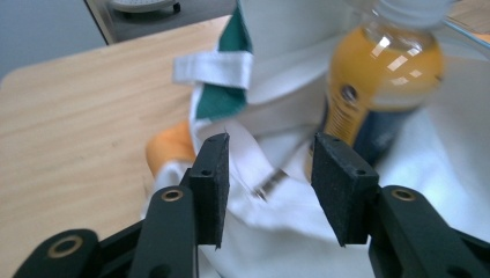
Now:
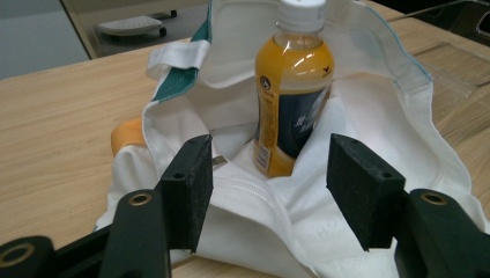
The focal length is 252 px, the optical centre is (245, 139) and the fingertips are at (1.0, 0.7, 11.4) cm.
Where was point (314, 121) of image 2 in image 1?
[393, 138]
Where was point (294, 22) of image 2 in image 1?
[401, 10]
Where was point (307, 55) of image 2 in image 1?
[413, 57]
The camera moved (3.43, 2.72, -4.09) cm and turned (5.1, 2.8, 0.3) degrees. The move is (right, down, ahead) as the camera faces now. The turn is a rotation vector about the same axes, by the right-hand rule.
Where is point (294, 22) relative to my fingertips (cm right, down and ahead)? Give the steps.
Match in image 1: (401, 10)
Lens distortion: small
Corrected for the turn = (401, 10) rotated by (-5.1, -2.8, -0.3) degrees = (378, 39)
Disparity in x = 378 - 294 = 84 px
Pixels from centre = 378 - 245 = 133 px
Depth = (focal length · move right - pixels from centre · move ahead) / disparity = (252 · 3.43 - 133 · (-4.09)) / 84 = (864.36 - (-543.97)) / 84 = 1408.33 / 84 = 16.8 cm
Right of the camera = (x - centre x) · depth / focal length = (294 - 245) · 16.8 / 252 = 3.3 cm
Down from the camera = (y - centre y) · depth / focal length = (22 - 139) · 16.8 / 252 = -7.8 cm
Offset = (right, down, depth) - fingertips = (3.3, -7.8, 16.8) - (1.0, 0.7, 11.4) = (2.3, -8.5, 5.4) cm
Between the fingers? no
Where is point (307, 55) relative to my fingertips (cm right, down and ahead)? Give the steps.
Match in image 1: (413, 57)
Lens distortion: small
Corrected for the turn = (413, 57) rotated by (-5.1, -2.8, -0.3) degrees = (392, 82)
Disparity in x = 392 - 307 = 85 px
Pixels from centre = 392 - 245 = 147 px
Depth = (focal length · move right - pixels from centre · move ahead) / disparity = (252 · 3.43 - 147 · (-4.09)) / 85 = (864.36 - (-601.23)) / 85 = 1465.59 / 85 = 17.2 cm
Right of the camera = (x - centre x) · depth / focal length = (307 - 245) · 17.2 / 252 = 4.2 cm
Down from the camera = (y - centre y) · depth / focal length = (55 - 139) · 17.2 / 252 = -5.7 cm
Offset = (right, down, depth) - fingertips = (4.2, -5.7, 17.2) - (1.0, 0.7, 11.4) = (3.2, -6.4, 5.8) cm
Between the fingers? no
